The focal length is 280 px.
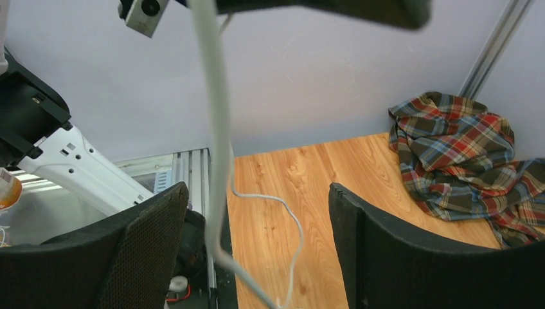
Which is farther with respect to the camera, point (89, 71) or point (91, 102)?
point (91, 102)

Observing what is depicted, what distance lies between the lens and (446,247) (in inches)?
2.46

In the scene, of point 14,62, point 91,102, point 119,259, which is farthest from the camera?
point 91,102

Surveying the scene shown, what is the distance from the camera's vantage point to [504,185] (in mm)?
550

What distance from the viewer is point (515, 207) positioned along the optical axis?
0.560m

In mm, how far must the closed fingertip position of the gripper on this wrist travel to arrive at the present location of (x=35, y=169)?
302

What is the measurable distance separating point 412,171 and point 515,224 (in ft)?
0.663

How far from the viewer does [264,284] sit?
19.36 inches

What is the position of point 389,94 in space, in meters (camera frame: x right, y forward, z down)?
(0.315, 0.724, -0.152)

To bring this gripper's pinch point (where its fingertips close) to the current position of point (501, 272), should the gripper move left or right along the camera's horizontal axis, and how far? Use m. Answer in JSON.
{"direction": "right", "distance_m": 0.042}

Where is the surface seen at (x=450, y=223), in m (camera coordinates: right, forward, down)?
(0.367, 0.558, 0.144)

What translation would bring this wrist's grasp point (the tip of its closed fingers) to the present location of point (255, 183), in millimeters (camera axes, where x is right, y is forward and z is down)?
(-28, 503, 51)

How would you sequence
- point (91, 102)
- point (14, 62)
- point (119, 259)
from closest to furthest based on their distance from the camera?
point (119, 259) → point (14, 62) → point (91, 102)

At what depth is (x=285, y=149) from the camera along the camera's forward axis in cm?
72.7

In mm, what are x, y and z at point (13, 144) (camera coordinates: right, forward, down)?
(-264, 282, -9)

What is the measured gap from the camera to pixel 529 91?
61.2 cm

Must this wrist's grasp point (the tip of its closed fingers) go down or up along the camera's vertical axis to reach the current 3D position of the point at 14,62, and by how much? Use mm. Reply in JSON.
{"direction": "up", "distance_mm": 115}

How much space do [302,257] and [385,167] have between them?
308 mm

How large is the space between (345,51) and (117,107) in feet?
1.702

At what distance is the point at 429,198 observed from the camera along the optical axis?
57.0 cm

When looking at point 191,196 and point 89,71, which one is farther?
point 191,196

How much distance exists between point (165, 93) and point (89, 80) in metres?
0.146

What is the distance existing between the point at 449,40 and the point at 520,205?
1.272ft

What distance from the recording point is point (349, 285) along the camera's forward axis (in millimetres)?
108

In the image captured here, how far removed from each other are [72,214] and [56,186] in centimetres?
11.2

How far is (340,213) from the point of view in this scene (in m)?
0.122

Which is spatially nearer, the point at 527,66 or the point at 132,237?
the point at 132,237
